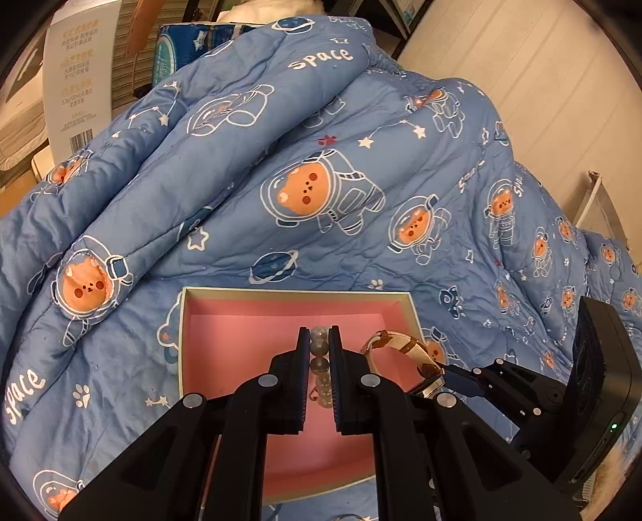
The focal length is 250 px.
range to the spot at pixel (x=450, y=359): 26.2 cm.
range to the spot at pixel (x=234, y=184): 19.0 cm.
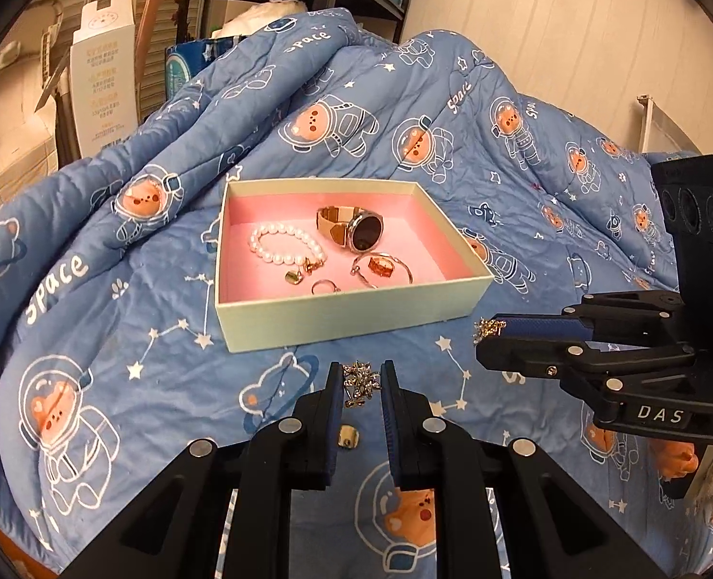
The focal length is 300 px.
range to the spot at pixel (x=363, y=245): 26.9 cm.
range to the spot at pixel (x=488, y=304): 25.7 cm.
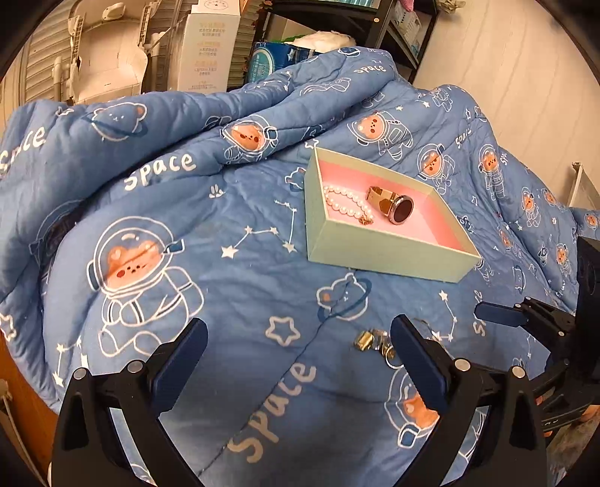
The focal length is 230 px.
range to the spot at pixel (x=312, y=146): 31.3 cm.
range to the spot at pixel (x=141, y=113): 14.1 cm.
